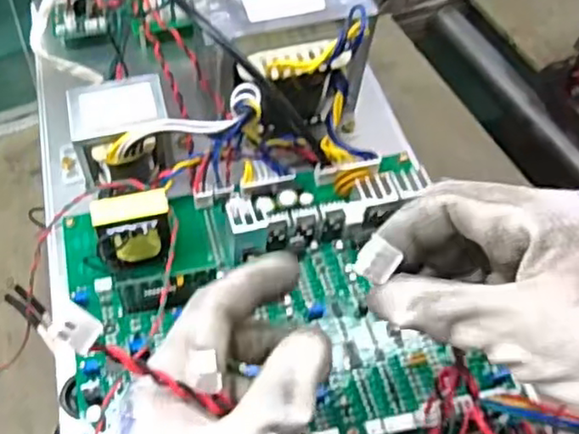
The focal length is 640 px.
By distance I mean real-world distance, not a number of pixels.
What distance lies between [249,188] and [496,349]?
21.0 cm

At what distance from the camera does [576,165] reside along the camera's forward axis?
0.922 metres

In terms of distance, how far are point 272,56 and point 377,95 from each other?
0.130 meters

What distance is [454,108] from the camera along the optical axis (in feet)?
2.971

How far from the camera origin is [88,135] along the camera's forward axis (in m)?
0.411

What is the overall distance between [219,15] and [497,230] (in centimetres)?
23.2

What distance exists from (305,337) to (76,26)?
364mm

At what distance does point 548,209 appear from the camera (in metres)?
0.253

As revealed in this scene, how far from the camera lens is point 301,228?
40.6 cm

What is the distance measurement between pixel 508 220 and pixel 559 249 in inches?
0.73

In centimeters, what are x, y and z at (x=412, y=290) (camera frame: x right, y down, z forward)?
(4.6, 2.8, 27.1)

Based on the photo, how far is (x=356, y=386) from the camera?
0.381 m

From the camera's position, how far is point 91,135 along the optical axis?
1.351 feet

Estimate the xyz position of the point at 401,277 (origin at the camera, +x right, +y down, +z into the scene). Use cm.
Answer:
(4.3, 2.3, 27.5)

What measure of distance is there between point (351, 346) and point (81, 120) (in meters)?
0.224

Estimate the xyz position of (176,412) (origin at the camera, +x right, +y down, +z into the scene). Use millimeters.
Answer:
(-42, 70, 236)

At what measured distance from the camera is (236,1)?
0.418 meters

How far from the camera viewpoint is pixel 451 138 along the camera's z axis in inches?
34.36
